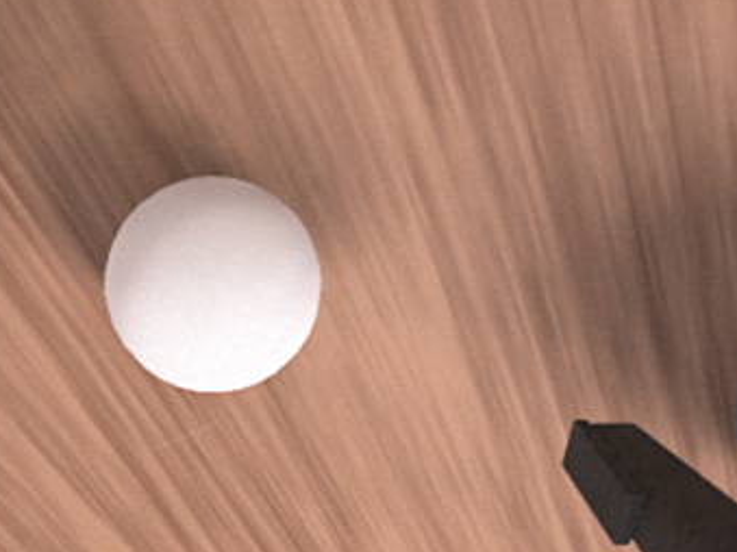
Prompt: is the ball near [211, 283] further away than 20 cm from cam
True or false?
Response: False.

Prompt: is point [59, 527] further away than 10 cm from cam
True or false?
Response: True.

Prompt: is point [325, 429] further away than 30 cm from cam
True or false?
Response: False.

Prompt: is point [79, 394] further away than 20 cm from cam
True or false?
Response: False.

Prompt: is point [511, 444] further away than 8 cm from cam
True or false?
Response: True.

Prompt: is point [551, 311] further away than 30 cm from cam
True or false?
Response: False.

